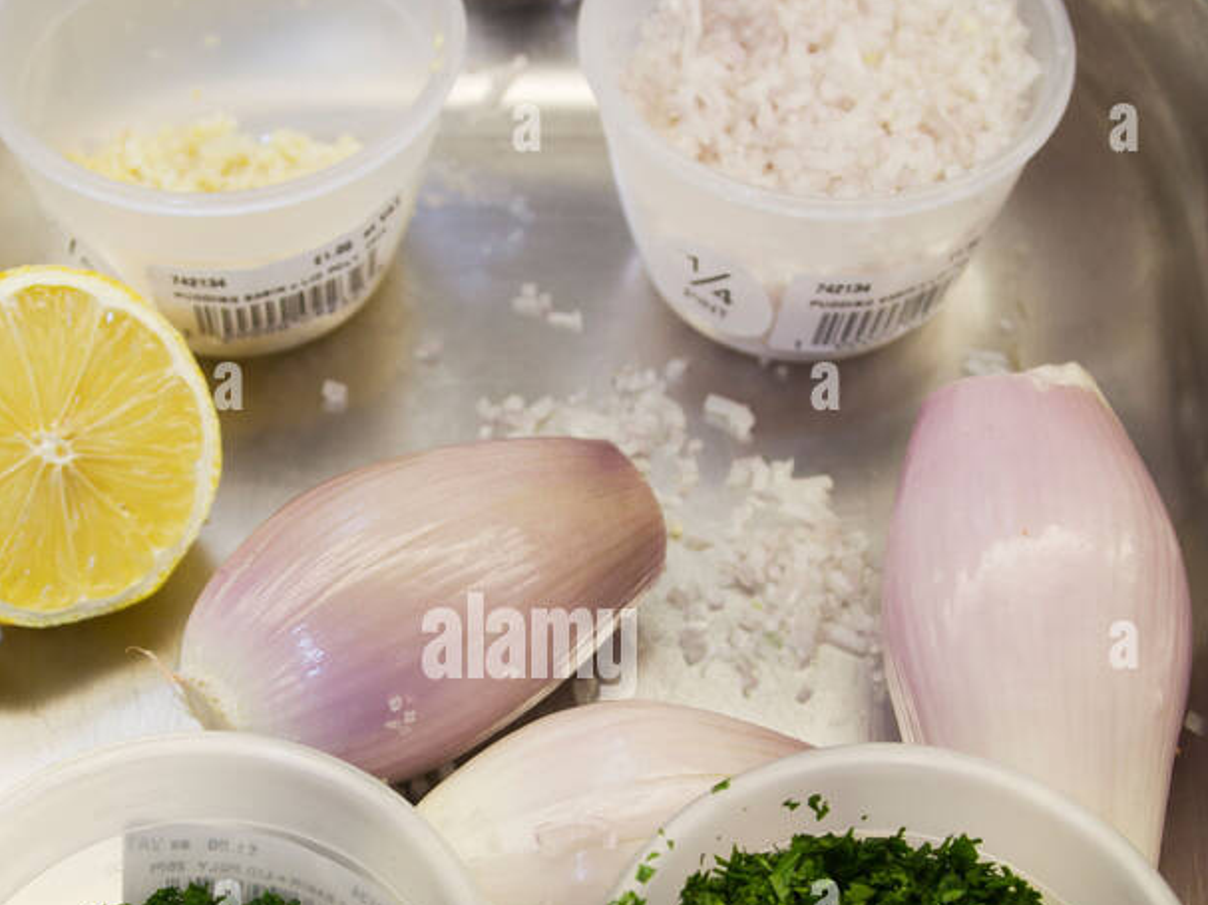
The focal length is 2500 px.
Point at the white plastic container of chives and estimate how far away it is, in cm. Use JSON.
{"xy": [128, 860], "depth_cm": 41.3}
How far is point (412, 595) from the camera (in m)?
0.43
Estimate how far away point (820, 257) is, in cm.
45.6
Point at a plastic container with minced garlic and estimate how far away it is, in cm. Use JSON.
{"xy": [227, 94], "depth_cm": 50.7}
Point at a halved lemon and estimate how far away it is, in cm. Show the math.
Position in the image: (44, 444)
Opposite edges: (24, 271), (64, 621)
Size in the image = √((64 - 24)² + (621 - 271)²) = 352 px
Real size ≈ 6.2 cm
Distance = focal length · real size / size in the image = 2500 · 6.2 / 352 = 44.0 cm
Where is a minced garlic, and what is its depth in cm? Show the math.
Position in the image: (215, 158)
Opposite edges: (72, 160), (357, 152)
Size in the image = √((357 - 72)² + (160 - 152)²) = 285 px
Real size ≈ 5.4 cm
Distance = focal length · real size / size in the image = 2500 · 5.4 / 285 = 47.4 cm
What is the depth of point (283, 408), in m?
0.49
